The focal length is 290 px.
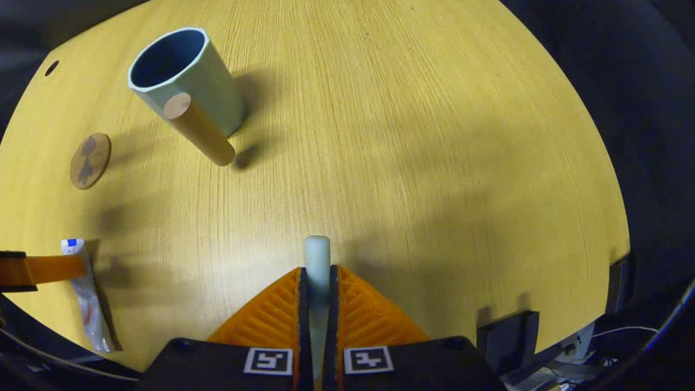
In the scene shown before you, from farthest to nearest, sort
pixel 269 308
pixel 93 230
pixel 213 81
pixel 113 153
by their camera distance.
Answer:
pixel 113 153, pixel 93 230, pixel 213 81, pixel 269 308

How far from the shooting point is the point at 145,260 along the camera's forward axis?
20.9 centimetres

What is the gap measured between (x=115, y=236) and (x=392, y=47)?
0.39 meters

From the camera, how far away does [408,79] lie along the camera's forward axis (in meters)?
0.26

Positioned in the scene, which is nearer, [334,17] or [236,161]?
[236,161]

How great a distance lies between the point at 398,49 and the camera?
0.894 ft

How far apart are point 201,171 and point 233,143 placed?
4.4 centimetres

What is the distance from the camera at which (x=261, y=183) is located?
23.2 centimetres

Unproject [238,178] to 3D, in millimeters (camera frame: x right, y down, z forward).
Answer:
(-97, -15, 234)

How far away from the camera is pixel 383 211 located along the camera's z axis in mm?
222

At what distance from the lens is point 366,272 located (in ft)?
0.69

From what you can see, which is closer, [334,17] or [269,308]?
[269,308]

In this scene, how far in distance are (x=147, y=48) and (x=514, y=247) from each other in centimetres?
37.7

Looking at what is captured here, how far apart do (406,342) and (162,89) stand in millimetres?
220

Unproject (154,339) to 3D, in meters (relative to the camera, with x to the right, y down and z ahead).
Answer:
(-0.176, 0.169, 0.184)

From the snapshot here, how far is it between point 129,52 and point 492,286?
23.81 inches

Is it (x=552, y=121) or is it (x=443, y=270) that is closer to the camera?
(x=443, y=270)

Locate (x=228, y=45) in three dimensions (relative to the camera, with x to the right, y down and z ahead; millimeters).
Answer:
(-152, -217, 287)

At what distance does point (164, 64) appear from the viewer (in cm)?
18.8

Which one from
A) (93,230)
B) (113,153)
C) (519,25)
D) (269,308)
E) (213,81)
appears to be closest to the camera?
(269,308)

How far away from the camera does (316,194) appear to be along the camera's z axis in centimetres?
22.8

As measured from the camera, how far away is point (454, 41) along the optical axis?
27.5 centimetres

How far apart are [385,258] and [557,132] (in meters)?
0.24
